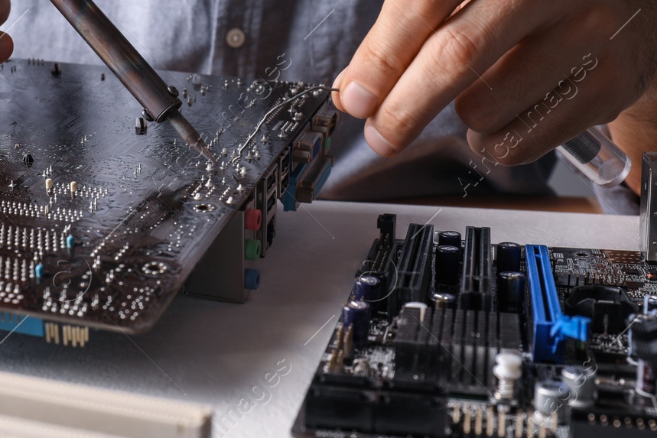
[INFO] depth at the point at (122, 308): 16.6 inches
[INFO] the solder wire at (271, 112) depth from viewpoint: 22.8 inches
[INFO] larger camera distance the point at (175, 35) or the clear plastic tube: the point at (175, 35)
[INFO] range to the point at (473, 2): 20.7 inches
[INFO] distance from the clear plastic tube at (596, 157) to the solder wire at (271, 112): 5.8 inches
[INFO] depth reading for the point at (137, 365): 18.1 inches
